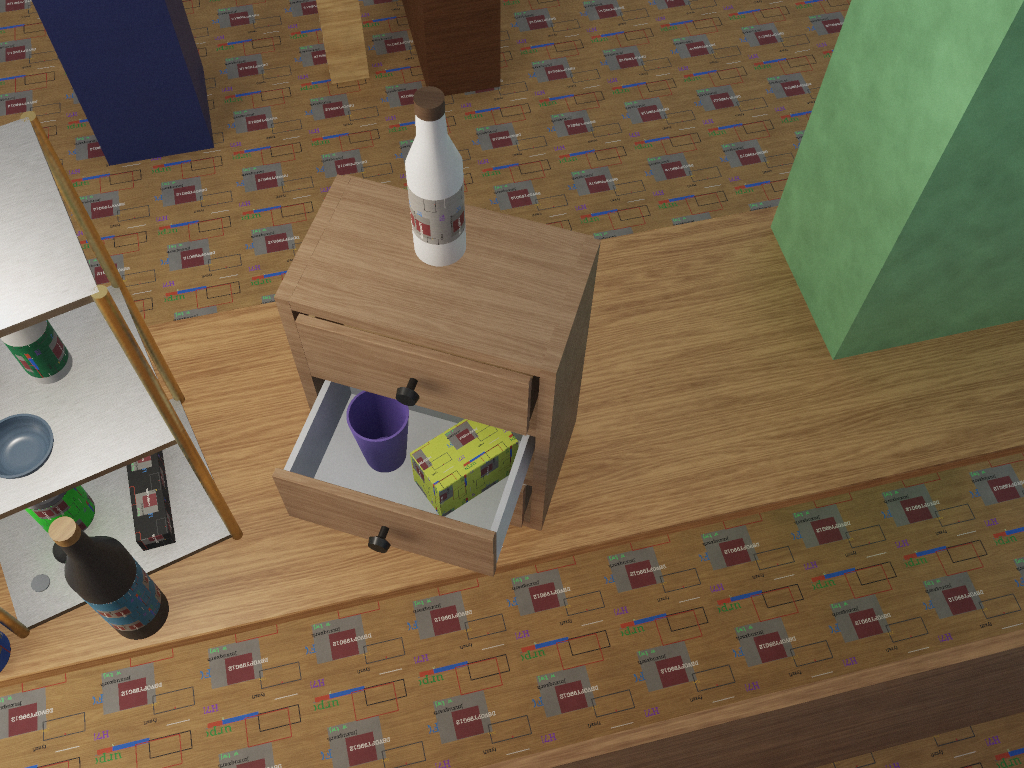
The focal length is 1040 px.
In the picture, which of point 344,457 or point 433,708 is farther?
point 433,708

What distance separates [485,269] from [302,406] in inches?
20.98

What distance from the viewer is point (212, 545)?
1.486 meters

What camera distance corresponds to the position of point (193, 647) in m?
2.021

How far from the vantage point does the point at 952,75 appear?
119.9cm

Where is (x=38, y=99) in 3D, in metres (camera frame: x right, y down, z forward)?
(-1.245, -0.748, 2.745)

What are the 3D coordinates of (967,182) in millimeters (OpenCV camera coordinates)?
(574, -254, 1316)

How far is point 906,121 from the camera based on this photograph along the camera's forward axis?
1.312 metres

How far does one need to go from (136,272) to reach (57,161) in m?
1.381

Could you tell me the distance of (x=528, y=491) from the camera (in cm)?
146.5

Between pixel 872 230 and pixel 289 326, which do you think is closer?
pixel 289 326

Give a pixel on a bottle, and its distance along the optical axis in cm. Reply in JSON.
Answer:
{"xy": [435, 184], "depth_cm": 107.1}

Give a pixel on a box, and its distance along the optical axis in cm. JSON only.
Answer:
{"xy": [150, 502], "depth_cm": 147.0}

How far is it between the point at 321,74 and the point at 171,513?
1654mm

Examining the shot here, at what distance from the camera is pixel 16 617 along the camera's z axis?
4.699 ft

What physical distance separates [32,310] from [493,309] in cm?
46.6

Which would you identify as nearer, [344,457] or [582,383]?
[344,457]

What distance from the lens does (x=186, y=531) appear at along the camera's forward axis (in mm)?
1487

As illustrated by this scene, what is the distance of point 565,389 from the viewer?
4.198 feet
